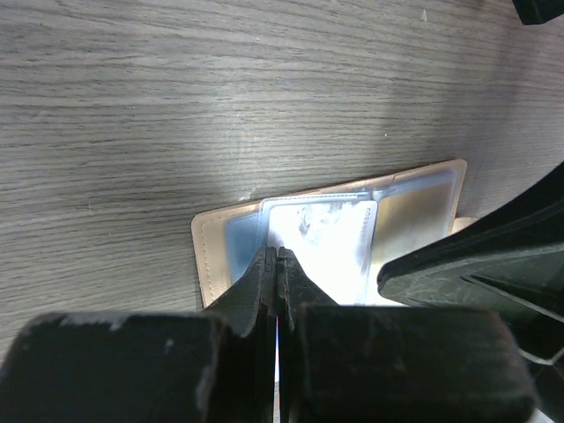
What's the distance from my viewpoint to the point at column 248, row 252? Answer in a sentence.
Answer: The point at column 248, row 252 lies at roughly 5.9 in from the camera.
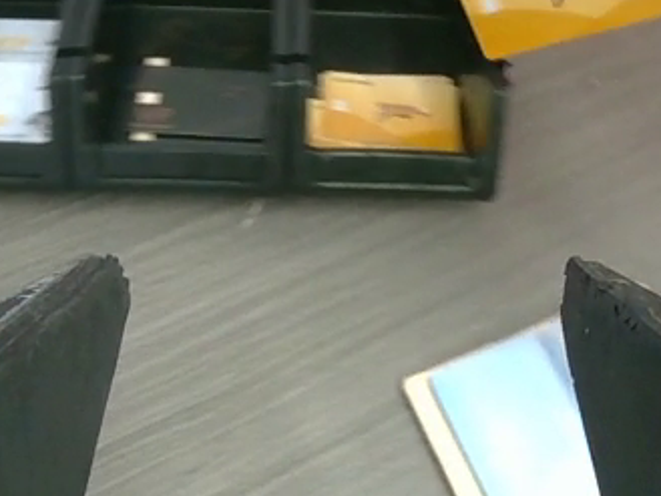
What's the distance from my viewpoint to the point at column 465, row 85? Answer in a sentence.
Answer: The point at column 465, row 85 lies at roughly 19.2 in from the camera.
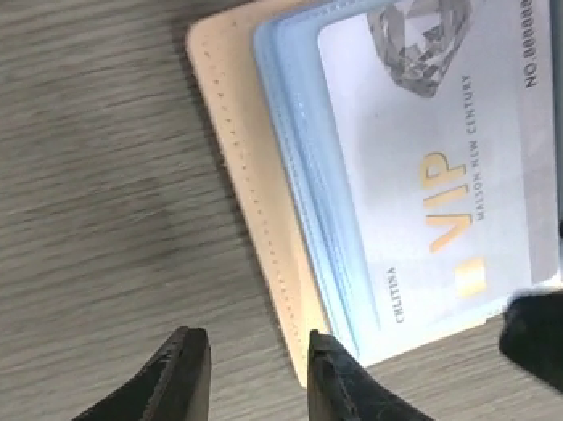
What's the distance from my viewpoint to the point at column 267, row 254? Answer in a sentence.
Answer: The point at column 267, row 254 lies at roughly 6.3 in from the camera.
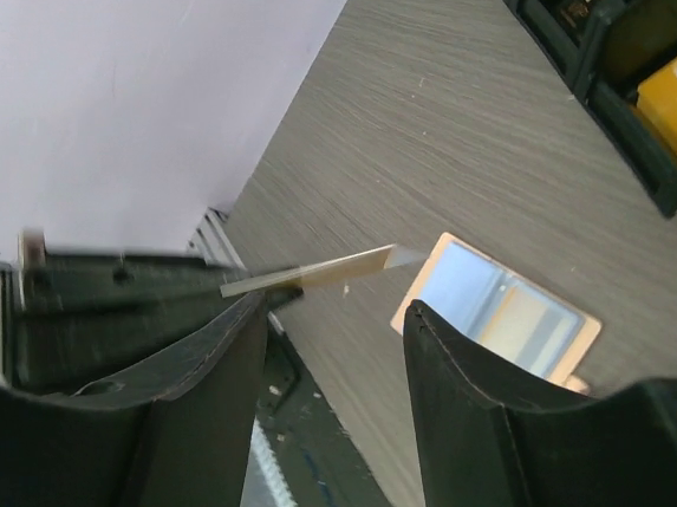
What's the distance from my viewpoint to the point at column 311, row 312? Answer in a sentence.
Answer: The point at column 311, row 312 lies at roughly 21.5 in from the camera.
